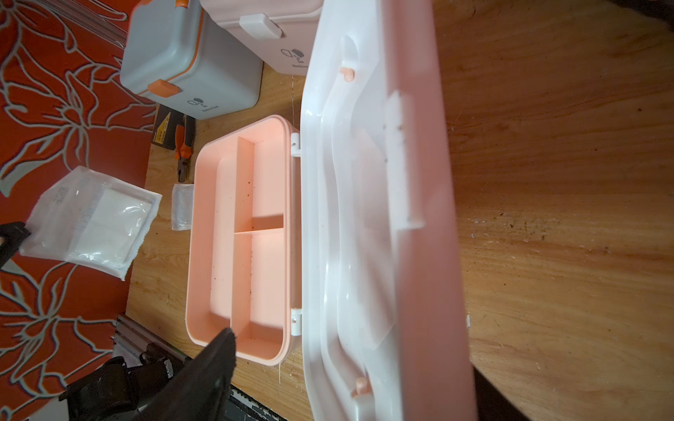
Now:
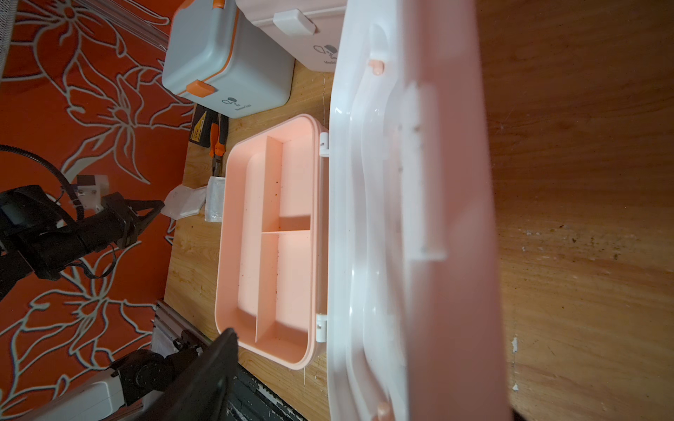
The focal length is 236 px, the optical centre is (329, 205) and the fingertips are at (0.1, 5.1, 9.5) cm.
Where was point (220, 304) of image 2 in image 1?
[191, 310]
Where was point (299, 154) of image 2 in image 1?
[271, 155]
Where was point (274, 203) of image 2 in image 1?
[246, 203]
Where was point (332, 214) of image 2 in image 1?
[305, 211]
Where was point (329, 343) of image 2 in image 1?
[304, 336]
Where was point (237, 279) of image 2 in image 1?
[209, 282]
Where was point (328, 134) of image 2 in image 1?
[299, 135]
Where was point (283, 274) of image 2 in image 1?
[257, 274]
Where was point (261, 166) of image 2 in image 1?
[232, 167]
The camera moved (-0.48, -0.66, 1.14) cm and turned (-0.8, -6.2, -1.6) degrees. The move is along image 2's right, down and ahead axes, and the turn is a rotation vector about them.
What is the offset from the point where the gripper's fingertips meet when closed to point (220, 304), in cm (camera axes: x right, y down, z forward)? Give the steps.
Match in image 1: (191, 310)
Lens distortion: small, but non-square pixels can throw off triangulation
Depth ≈ 28.8 cm
Right of the camera ≈ -13.3 cm
Down from the camera ≈ 11.2 cm
Offset = (right, down, depth) - fingertips = (-13.3, 11.2, 28.8) - (0.1, 5.1, 9.5) = (-13.4, 6.1, 19.3) cm
Is that point where the fingertips would close? no
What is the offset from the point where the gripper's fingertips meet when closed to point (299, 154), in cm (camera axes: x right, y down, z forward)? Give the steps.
Match in image 1: (271, 155)
Lens distortion: small
Without the rotation = (271, 155) rotated by (0.8, 6.2, 1.6) degrees = (299, 151)
Disparity in y = 151 - 154 = -3 px, too small to triangulate
Depth ≈ 26.9 cm
Right of the camera ≈ -3.4 cm
Down from the camera ≈ -5.4 cm
Offset = (right, down, depth) - fingertips = (-3.4, -5.4, 26.9) - (0.1, 5.1, 9.5) = (-3.5, -10.5, 17.4) cm
Is that point where the fingertips would close? no
